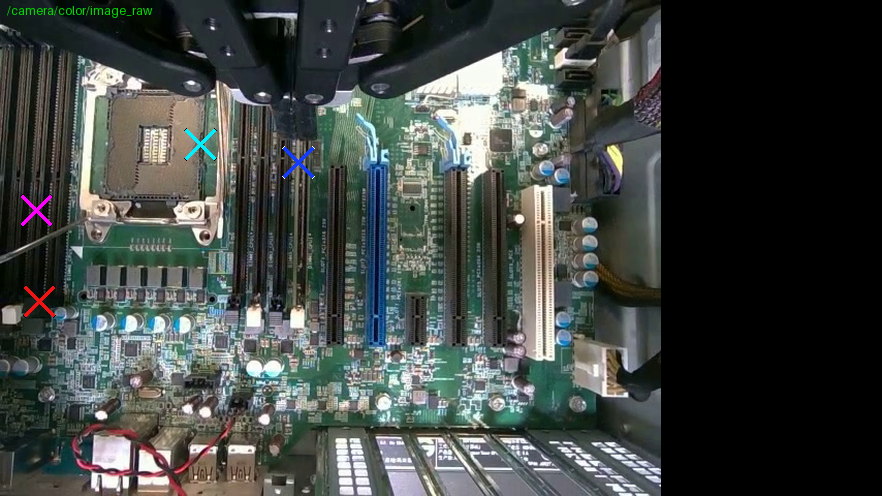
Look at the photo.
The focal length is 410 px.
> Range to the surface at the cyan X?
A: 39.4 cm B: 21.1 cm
B
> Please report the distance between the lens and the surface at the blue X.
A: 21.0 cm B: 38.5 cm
A
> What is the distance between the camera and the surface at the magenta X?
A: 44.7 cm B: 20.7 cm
B
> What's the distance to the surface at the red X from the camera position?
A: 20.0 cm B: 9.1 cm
A
